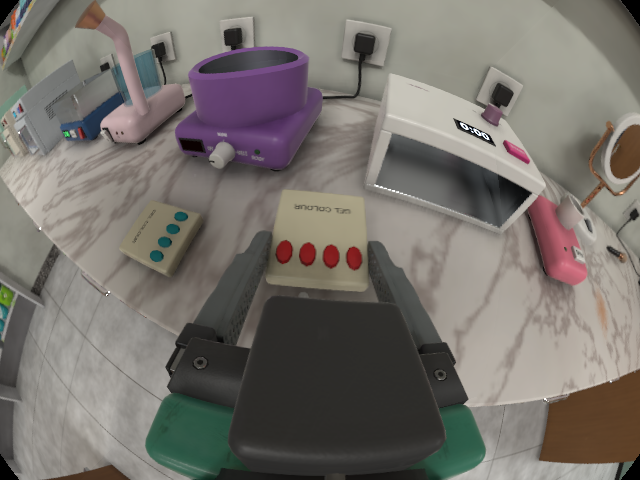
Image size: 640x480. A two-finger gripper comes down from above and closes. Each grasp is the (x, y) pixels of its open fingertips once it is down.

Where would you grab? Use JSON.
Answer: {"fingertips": [[141, 273], [180, 205]]}

